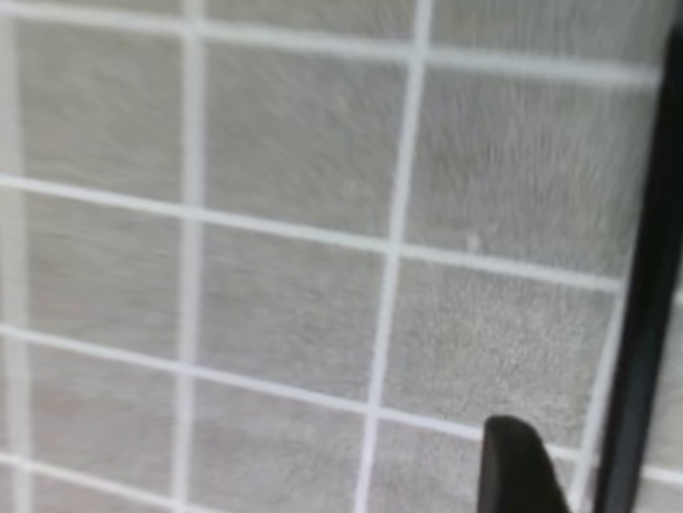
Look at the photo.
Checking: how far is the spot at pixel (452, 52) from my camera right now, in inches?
6.1 inches
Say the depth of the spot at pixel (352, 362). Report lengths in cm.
17.6 centimetres
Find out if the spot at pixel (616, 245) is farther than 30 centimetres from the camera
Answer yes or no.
no
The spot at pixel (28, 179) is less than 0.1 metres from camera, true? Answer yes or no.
no
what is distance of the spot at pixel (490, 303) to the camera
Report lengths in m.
0.165 metres
